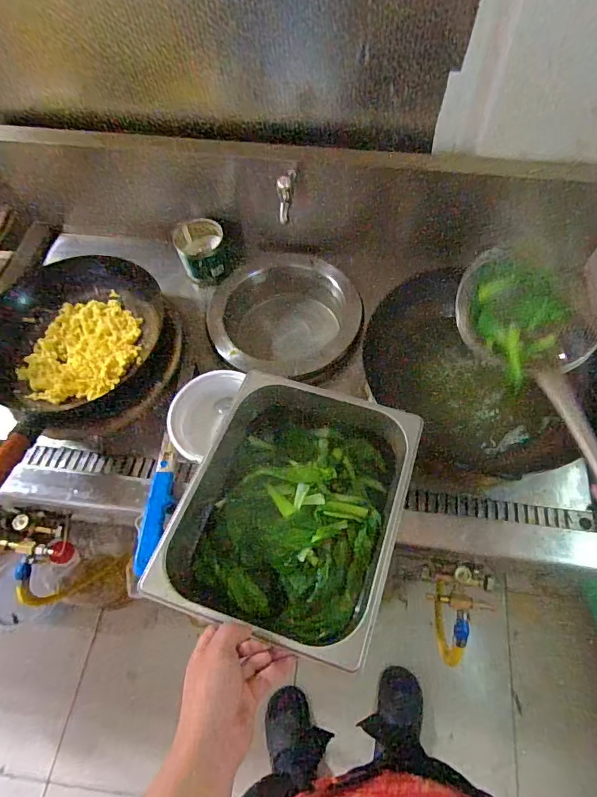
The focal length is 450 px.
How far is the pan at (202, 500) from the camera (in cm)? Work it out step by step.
Endpoints: (334, 390), (256, 634)
Real span ≈ 33.8 cm
Span in the image = √((334 - 256)² + (634 - 390)²) = 256 px
Depth = focal length · real span / span in the image = 450 · 33.8 / 256 = 59.4 cm
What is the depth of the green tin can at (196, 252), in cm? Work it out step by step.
Endpoints: (200, 218), (200, 286)
Real span ≈ 14.5 cm
Span in the image = 286 - 218 = 68 px
Depth = focal length · real span / span in the image = 450 · 14.5 / 68 = 96.0 cm
